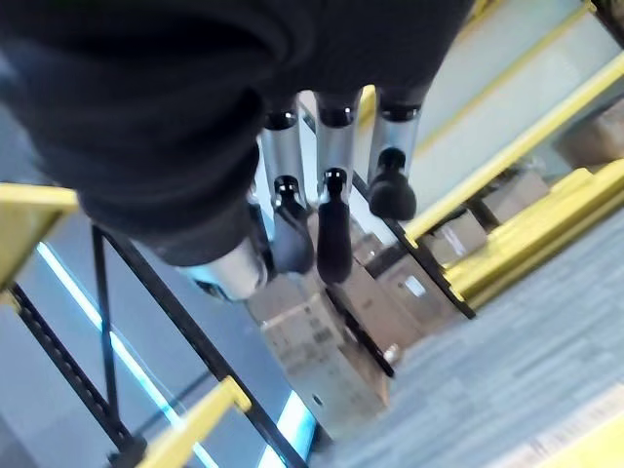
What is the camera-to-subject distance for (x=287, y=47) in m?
0.069

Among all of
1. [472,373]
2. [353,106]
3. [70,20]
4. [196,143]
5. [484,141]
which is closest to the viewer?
[70,20]

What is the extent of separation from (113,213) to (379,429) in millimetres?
1297

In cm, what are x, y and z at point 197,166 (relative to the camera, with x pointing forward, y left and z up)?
(7.3, 2.4, 2.0)

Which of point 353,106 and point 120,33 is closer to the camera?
point 120,33

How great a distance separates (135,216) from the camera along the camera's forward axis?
0.266 feet

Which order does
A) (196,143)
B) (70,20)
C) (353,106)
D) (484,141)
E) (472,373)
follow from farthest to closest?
(484,141)
(472,373)
(353,106)
(196,143)
(70,20)

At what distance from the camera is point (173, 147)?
0.068 metres

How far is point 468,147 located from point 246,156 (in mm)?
1881

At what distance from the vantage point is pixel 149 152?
6.6cm

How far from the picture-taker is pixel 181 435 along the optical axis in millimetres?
575

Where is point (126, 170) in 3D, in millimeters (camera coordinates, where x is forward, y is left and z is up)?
(67, 38, 18)

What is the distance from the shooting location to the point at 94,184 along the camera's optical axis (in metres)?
0.069

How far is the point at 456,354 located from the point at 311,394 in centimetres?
60.2

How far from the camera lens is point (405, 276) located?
1486 millimetres

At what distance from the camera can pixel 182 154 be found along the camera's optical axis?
70mm

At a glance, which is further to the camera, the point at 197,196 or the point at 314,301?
the point at 314,301

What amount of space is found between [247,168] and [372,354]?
58.95 inches

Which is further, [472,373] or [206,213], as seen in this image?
[472,373]

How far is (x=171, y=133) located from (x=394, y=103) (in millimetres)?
102

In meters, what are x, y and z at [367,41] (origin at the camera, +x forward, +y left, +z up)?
(0.082, -0.018, 0.056)

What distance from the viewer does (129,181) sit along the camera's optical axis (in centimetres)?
6.9

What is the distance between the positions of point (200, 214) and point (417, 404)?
49.79 inches
